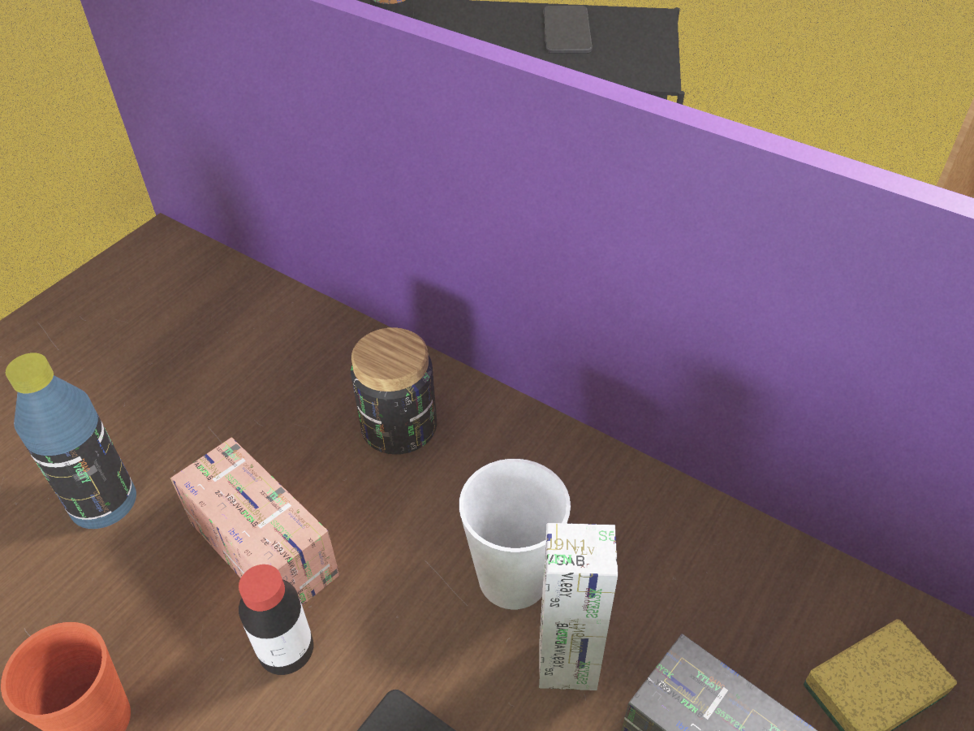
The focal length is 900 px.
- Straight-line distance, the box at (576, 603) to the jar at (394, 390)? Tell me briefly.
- Around 0.267 m.
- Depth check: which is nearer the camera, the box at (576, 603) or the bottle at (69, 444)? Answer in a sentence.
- The box sits closer.
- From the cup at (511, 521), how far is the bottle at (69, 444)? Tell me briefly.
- Approximately 0.358 m.
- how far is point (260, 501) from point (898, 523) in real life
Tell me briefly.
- Looks like 0.505 m.
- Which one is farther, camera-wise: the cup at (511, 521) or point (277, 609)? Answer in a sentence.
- The cup at (511, 521) is farther.
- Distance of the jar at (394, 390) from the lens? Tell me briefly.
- Maybe 0.772 m.
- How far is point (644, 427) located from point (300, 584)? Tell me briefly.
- Roughly 0.328 m in a straight line.
